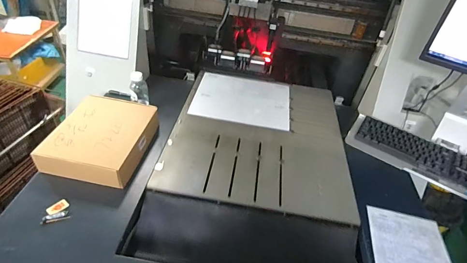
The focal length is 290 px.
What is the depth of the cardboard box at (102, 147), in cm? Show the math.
Edges: (36, 147), (137, 167)
Real span ≈ 34.3 cm
Apparent span = √((137 − 36)² + (167 − 147)²) = 103 px
Distance from the camera = focal length × real span ÷ apparent span = 290 × 34.3 ÷ 103 = 96.6 cm
